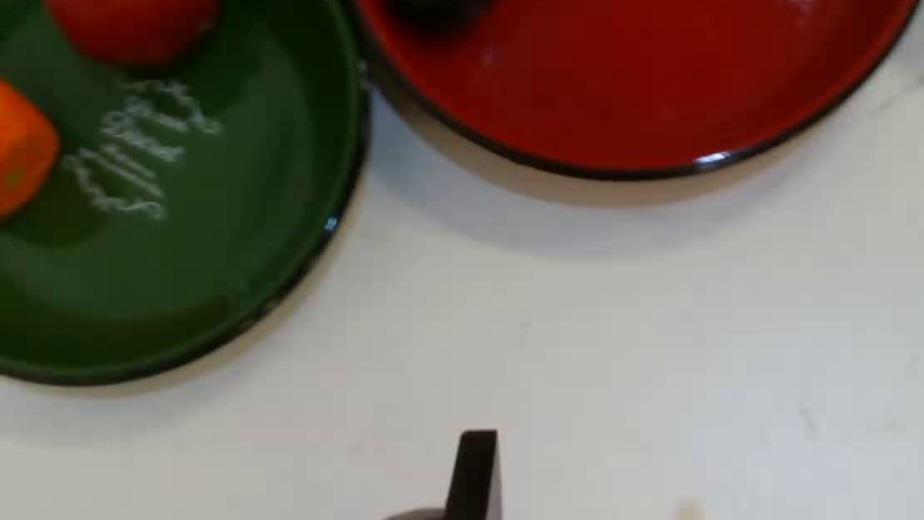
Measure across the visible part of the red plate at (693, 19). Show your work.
Real span ≈ 20.9 cm
Opposite edges: (365, 30), (903, 30)
Span in the image = 903 − 365 = 538 px
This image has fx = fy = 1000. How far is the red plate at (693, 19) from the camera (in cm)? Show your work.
Distance = focal length × real span ÷ span in the image = 1000 × 20.9 ÷ 538 = 38.8 cm
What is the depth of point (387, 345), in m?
0.42
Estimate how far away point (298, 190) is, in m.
0.43
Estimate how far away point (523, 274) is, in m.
0.42
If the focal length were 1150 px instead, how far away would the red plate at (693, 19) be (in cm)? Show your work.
Distance = focal length × real span ÷ span in the image = 1150 × 20.9 ÷ 538 = 44.7 cm
